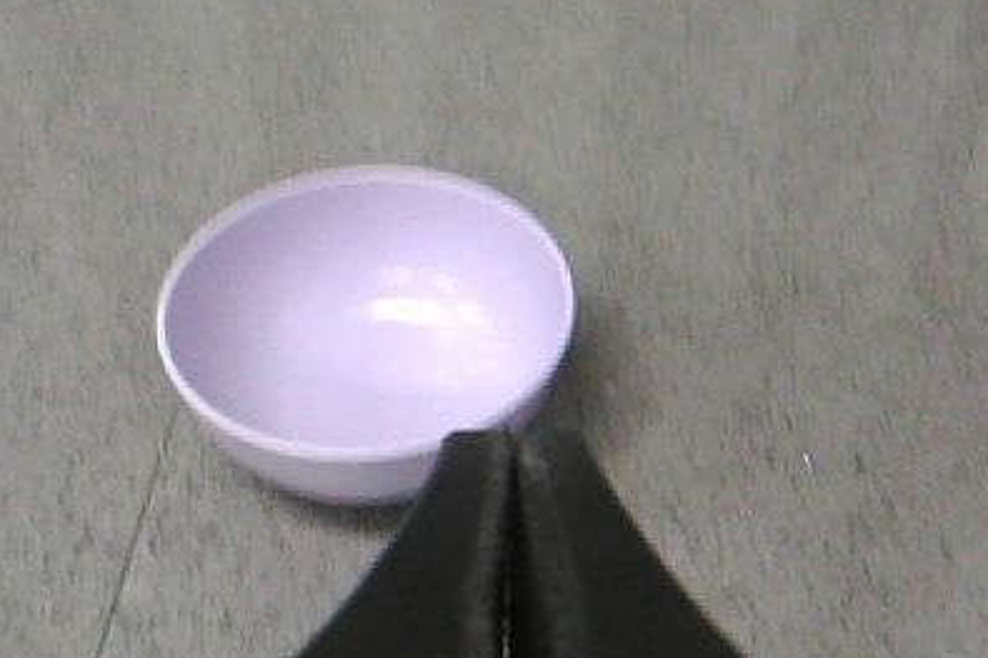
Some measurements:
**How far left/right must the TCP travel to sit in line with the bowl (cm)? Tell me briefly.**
From here, 5.4 cm to the left.

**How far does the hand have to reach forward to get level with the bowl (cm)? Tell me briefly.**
Around 30.4 cm to go.

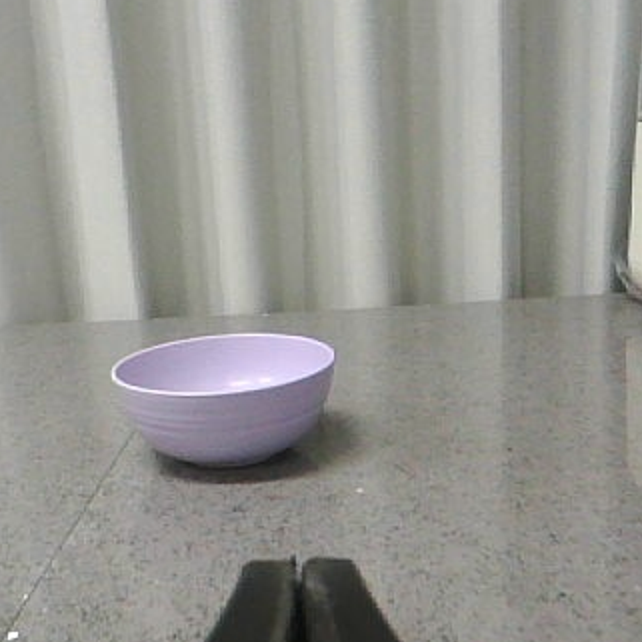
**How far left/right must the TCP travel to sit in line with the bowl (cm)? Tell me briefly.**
From here, 4.1 cm to the left.

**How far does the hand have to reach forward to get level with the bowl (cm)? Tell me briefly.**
Around 38.5 cm to go.

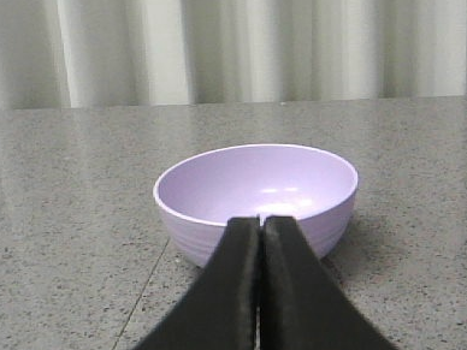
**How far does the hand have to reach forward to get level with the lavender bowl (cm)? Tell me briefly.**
Around 29.4 cm to go.

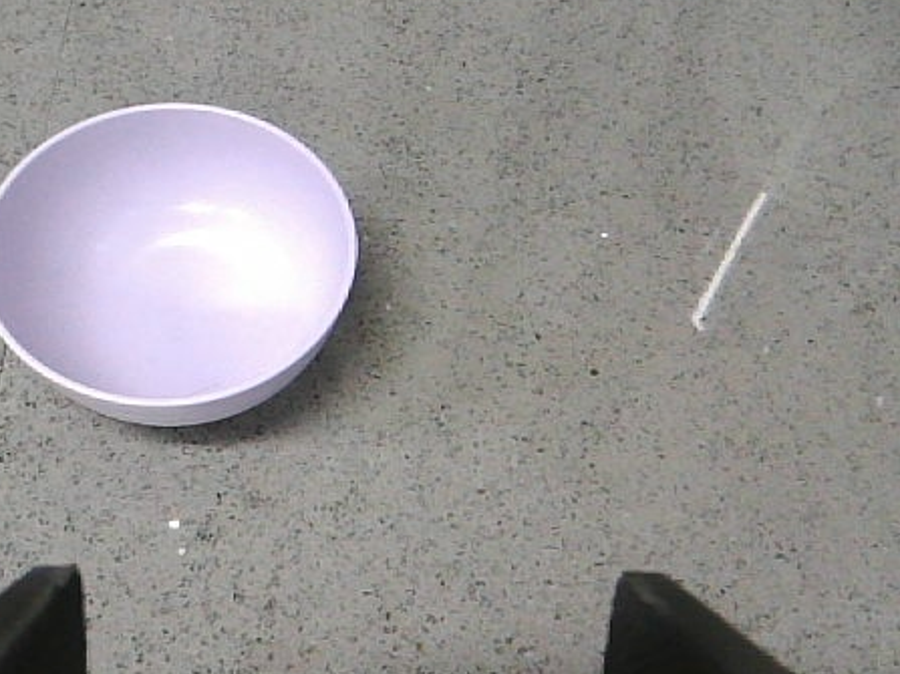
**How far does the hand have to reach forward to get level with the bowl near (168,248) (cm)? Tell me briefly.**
Around 29.8 cm to go.

